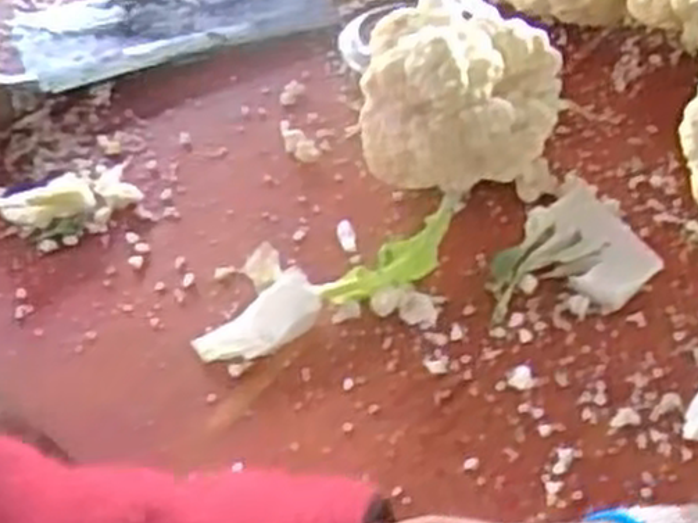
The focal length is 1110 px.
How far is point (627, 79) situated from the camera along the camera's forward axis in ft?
1.785

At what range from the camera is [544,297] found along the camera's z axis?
45.5 centimetres

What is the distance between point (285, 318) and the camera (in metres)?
0.450

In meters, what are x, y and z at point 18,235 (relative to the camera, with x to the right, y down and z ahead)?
(-0.150, -0.012, 0.506)

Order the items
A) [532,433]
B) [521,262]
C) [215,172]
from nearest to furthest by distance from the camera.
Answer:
[532,433] → [521,262] → [215,172]

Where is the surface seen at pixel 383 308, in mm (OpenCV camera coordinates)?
(14, 19, 456)

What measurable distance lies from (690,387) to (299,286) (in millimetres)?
158

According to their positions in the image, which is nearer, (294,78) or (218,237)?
(218,237)

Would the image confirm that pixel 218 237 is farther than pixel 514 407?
Yes

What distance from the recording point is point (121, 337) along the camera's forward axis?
46.3 centimetres

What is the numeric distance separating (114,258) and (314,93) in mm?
136

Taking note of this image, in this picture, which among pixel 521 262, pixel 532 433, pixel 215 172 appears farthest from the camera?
pixel 215 172

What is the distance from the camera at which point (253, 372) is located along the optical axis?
0.441 meters

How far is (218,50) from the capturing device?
0.584m

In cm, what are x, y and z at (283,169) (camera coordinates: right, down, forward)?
(-3.1, -4.3, 52.2)

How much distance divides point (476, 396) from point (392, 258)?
0.064m

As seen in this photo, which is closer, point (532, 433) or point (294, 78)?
point (532, 433)

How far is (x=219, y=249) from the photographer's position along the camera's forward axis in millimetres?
486

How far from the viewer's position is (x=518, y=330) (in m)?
0.447

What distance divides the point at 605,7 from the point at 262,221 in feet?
0.676

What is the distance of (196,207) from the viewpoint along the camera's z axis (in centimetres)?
50.9

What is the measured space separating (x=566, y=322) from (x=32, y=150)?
0.272 m

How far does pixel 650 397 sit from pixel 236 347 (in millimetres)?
161
